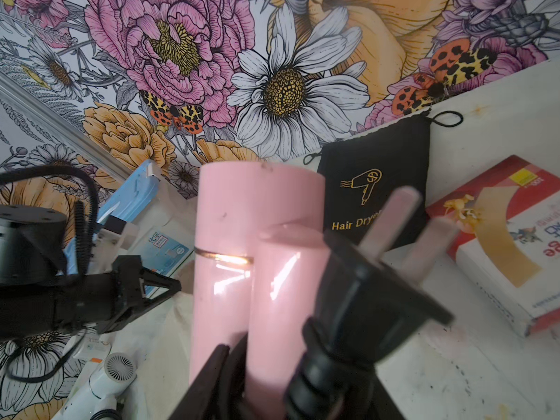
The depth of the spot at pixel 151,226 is 20.2 inches.
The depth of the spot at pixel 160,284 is 14.3 inches.
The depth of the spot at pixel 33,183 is 24.8 inches.
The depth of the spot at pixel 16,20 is 19.8 inches.
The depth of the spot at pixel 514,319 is 7.6 inches.
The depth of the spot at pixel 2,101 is 24.3 inches.
